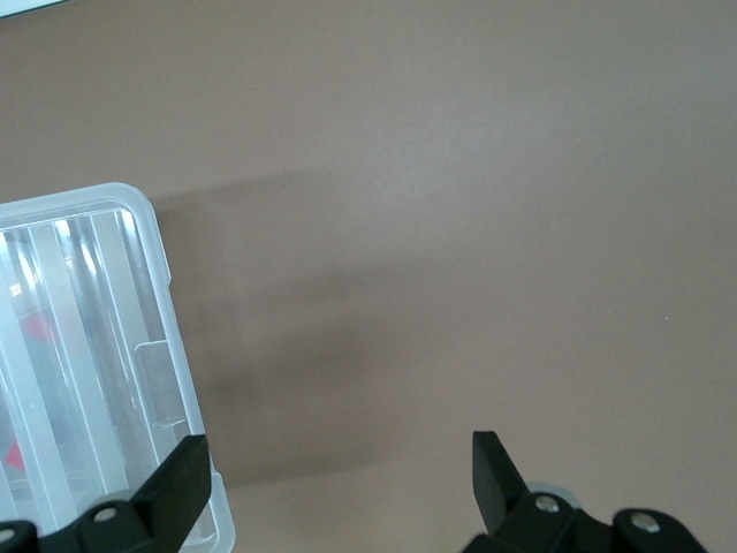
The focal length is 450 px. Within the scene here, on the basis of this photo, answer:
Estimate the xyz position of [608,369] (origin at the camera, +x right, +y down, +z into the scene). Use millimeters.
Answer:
(324, 124, 605)

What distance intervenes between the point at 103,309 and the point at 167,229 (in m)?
0.143

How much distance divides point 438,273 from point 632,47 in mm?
367

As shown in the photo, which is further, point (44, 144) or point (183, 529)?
point (44, 144)

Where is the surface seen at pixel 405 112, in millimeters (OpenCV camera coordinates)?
(43, -209, 559)

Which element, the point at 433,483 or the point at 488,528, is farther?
the point at 433,483

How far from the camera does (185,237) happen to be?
0.585 meters

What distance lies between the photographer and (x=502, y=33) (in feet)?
1.786

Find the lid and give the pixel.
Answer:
(92, 347)

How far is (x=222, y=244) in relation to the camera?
1.922 ft

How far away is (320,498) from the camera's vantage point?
63.6 cm

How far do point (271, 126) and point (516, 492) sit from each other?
53.9 centimetres

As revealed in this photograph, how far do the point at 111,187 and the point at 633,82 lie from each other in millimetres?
609

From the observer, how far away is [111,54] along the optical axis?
55.3 cm

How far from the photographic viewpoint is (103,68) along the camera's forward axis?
1.822 feet

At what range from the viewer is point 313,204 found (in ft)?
1.894

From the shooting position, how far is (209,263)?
1.934 ft
